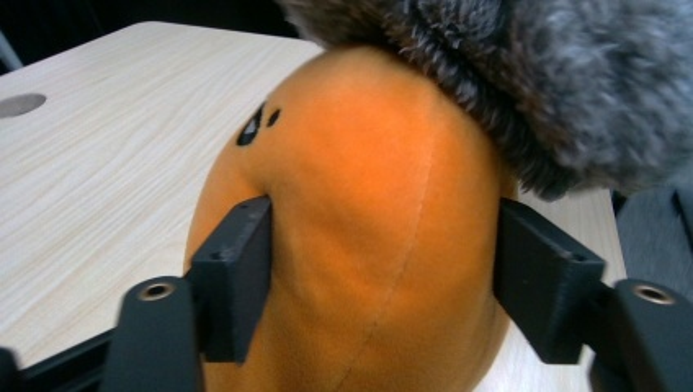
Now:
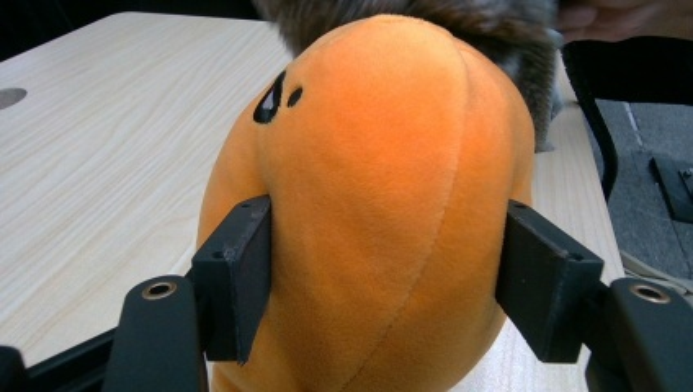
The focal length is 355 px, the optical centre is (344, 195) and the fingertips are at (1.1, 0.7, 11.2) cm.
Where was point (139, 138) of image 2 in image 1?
[149, 152]
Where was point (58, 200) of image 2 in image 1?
[62, 213]
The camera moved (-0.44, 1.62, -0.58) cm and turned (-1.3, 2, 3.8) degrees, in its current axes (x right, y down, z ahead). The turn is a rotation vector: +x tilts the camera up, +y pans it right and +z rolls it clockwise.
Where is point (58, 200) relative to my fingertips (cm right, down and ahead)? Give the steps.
Match in image 1: (62, 213)
Lens distortion: small
With the camera's turn undone = (62, 213) rotated by (1.3, -2, -3.8) degrees = (43, 225)
Shift in y = 225 − 200 = 25 px
Pixels from centre = 225 − 195 = 30 px
Depth = (focal length × move down − pixels from centre × move ahead) / shift = (355 × 1.62 − 30 × (-0.58)) / 25 = (575.1 − (-17.4)) / 25 = 592.5 / 25 = 23.7 cm
Right of the camera ≈ -19.4 cm
Down from the camera ≈ 0.3 cm
Offset = (right, down, depth) − fingertips = (-19.4, 0.3, 23.7) − (1.1, 0.7, 11.2) = (-20.5, -0.4, 12.5) cm
Between the fingers? no
